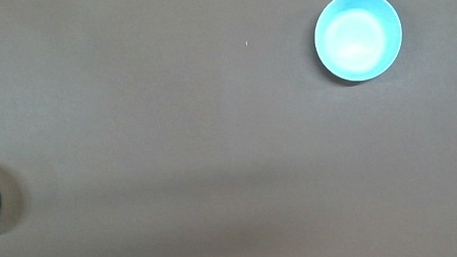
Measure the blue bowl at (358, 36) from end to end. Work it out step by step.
True span: about 12.5 cm
Opposite edges: (326, 68), (390, 4)
Span in the image = sqrt((390 - 326)^2 + (68 - 4)^2) = 91 px
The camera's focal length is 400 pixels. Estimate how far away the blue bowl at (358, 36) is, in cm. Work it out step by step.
Depth = focal length * true span / span in the image = 400 * 12.5 / 91 = 54.9 cm
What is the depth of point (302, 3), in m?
0.581
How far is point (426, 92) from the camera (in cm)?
59.5
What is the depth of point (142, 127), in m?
0.619
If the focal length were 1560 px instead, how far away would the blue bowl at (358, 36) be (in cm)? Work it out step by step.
Depth = focal length * true span / span in the image = 1560 * 12.5 / 91 = 214.3 cm
